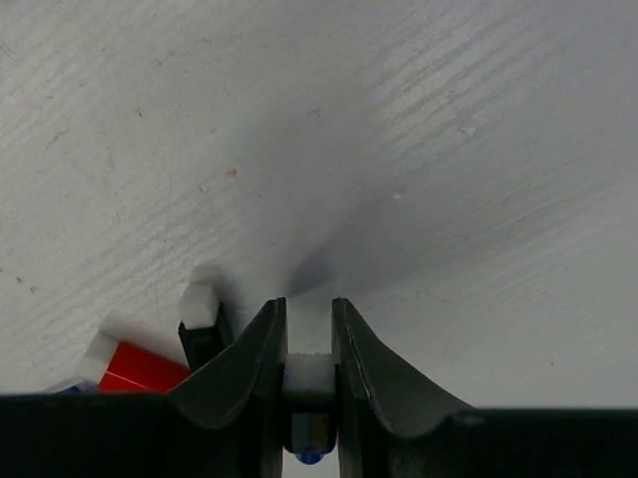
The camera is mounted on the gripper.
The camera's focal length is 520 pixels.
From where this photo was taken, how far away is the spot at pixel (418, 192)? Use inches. Approx. 5.6 inches
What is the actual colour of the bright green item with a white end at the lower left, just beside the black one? Red
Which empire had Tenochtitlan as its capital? The Aztec Empire
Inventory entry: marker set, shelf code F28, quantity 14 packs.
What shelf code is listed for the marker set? The shelf code listed for the marker set is F28.
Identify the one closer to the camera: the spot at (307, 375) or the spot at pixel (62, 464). The spot at pixel (62, 464)
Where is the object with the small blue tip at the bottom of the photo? Between the gripper's fingers
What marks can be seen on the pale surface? It has faint diagonal streaks and a scattering of small specks.
